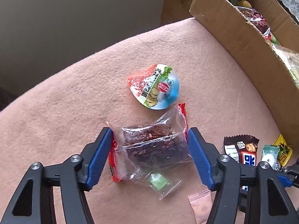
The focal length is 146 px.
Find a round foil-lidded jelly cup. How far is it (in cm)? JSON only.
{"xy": [154, 87], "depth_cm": 12.1}
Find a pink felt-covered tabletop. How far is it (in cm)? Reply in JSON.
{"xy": [63, 100], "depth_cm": 12.7}
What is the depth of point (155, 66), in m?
0.133
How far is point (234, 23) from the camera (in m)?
0.123
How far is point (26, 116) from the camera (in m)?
0.116
